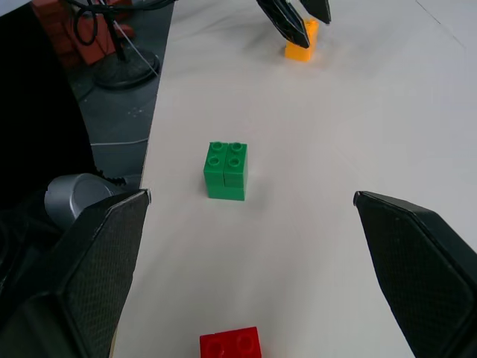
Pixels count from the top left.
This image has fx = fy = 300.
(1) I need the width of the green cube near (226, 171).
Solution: 3.1 centimetres
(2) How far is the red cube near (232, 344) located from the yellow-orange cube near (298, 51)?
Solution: 31.3 centimetres
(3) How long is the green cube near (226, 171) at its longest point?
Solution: 4.5 centimetres
